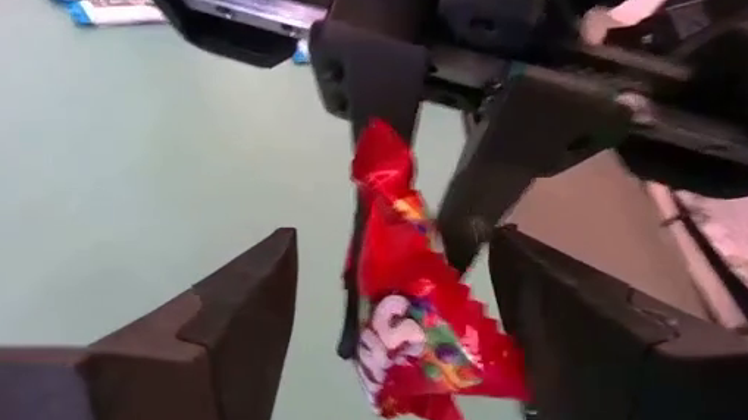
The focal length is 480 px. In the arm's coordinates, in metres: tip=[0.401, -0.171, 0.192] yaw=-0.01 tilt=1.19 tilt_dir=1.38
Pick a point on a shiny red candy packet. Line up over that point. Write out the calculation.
Shiny red candy packet: pixel (415, 322)
Going straight down, the gripper lands at: (396, 247)
Gap right in the image ≈ 0.000 m
Gap up in the image ≈ -0.020 m
Image right, in the arm's axes = (cos(yaw), sin(yaw)) = (cos(-0.01), sin(-0.01)) = (1.000, -0.010)
Image up, in the arm's axes = (-sin(yaw), cos(yaw)) = (0.010, 1.000)
Move = gap right × image right + gap up × image up = 0.000 × (1.000, -0.010) + (-0.020) × (0.010, 1.000) = (0.000, -0.020) m
Target = tip + move = (0.401, -0.171) + (0.000, -0.020) = (0.401, -0.191) m
Length of the move = √(0.000² + (-0.020)²) = 0.02000 m
Lined up to begin with (within 0.02 m)? 0.02000 ≥ 0.02, so no
